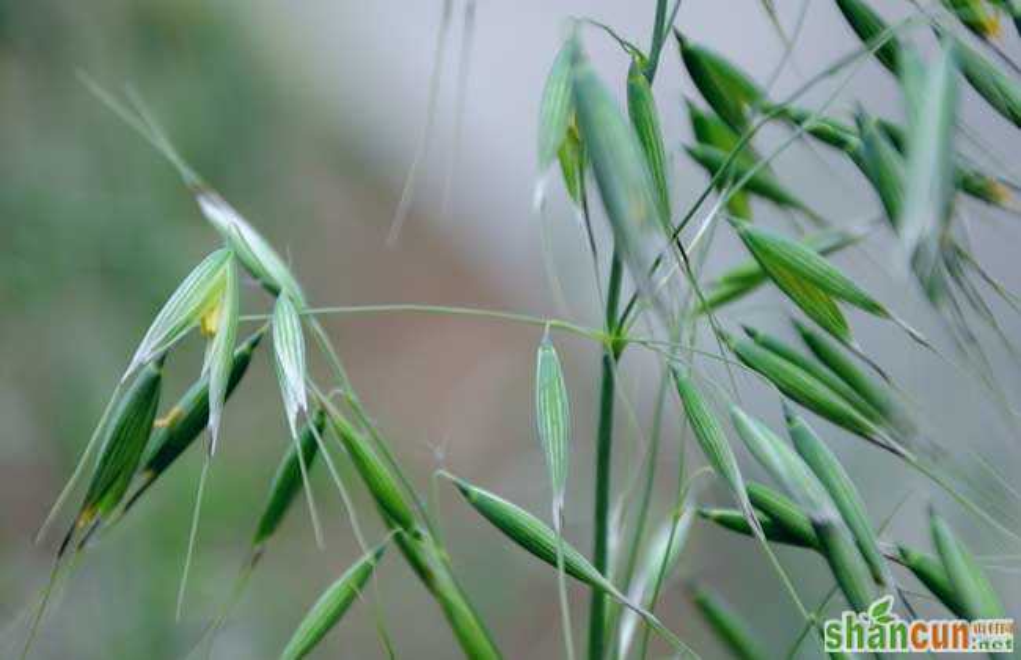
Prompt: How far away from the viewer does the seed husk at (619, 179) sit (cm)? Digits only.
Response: 19.5

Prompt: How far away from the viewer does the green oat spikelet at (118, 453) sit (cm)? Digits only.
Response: 22.4

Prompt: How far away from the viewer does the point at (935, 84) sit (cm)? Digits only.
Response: 20.2

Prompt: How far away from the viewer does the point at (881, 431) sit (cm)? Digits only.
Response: 22.8

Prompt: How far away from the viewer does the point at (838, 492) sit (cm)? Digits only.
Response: 21.7

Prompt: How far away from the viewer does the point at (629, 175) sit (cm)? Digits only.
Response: 19.5

